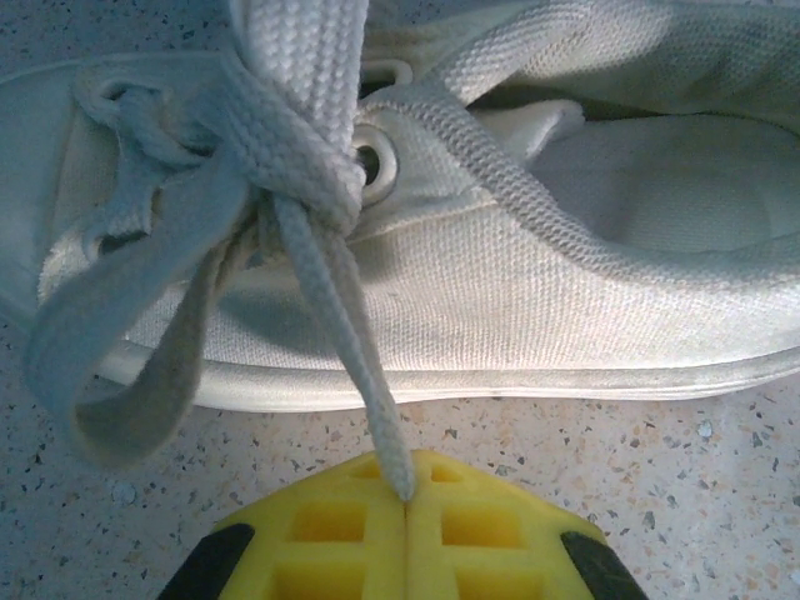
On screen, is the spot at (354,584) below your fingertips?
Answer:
Yes.
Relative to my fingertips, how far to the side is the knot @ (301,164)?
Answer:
Left 1.4 cm.
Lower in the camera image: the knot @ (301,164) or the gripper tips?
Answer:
The gripper tips.
